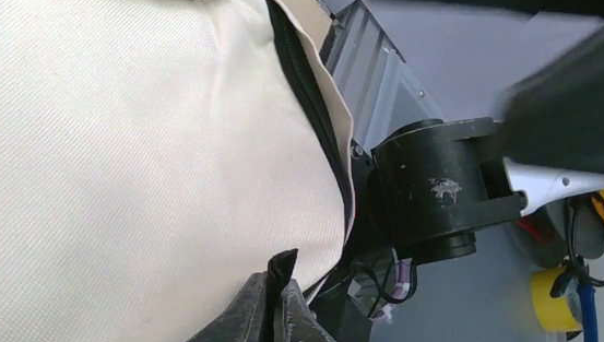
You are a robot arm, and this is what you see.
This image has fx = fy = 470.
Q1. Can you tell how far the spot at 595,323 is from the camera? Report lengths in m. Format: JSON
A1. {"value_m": 0.651}

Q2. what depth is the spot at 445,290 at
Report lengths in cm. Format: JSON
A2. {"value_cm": 50.5}

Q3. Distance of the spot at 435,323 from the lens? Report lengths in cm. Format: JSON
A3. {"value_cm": 46.9}

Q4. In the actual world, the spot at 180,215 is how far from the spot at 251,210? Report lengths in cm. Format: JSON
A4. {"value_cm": 3.6}

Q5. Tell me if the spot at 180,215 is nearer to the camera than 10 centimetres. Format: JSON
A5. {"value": false}

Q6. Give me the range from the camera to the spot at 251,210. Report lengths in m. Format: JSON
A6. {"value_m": 0.211}

